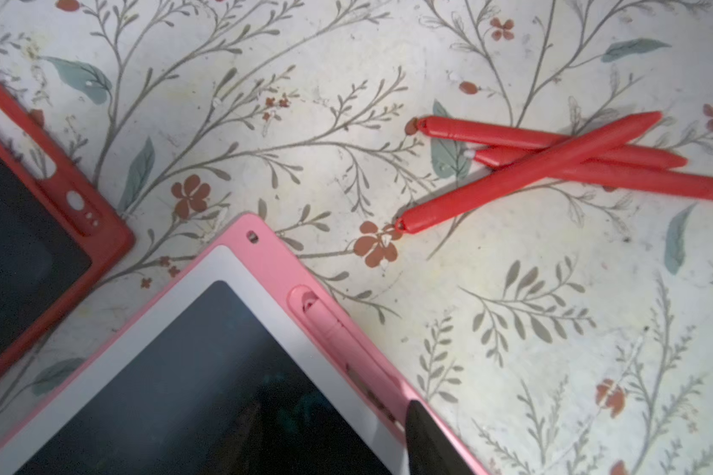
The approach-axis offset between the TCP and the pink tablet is 0.6 cm.
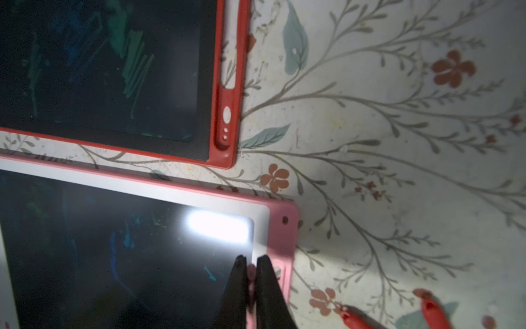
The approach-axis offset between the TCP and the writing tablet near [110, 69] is 6.2 cm.
